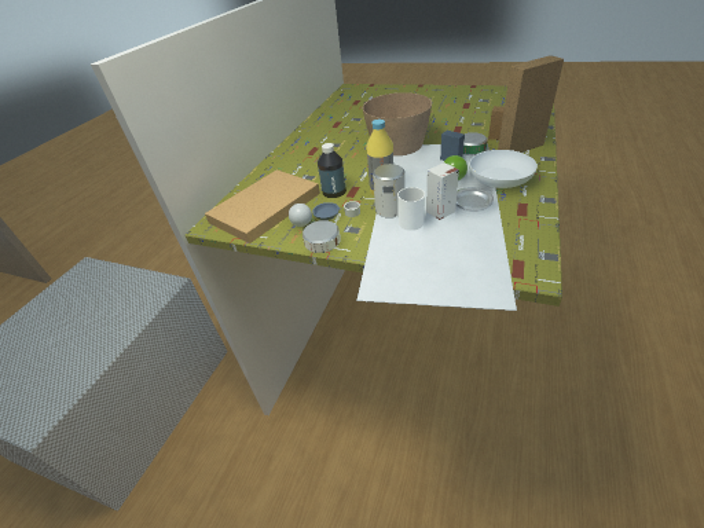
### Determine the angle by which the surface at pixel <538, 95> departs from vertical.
approximately 0°

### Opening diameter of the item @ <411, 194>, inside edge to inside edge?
approximately 57 millimeters

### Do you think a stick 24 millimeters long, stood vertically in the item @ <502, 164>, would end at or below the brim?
yes

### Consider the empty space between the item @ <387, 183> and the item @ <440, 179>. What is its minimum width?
approximately 52 millimeters

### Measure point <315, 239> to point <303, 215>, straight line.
approximately 97 millimeters

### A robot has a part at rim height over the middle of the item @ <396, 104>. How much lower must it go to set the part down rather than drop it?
approximately 124 millimeters

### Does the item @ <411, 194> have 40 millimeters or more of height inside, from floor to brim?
yes

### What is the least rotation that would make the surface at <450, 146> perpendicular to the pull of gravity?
approximately 90°

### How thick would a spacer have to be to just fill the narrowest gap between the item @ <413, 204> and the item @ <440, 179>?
approximately 26 millimeters

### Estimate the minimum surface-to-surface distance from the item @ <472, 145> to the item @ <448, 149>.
approximately 34 millimeters

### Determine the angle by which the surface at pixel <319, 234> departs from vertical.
approximately 88°

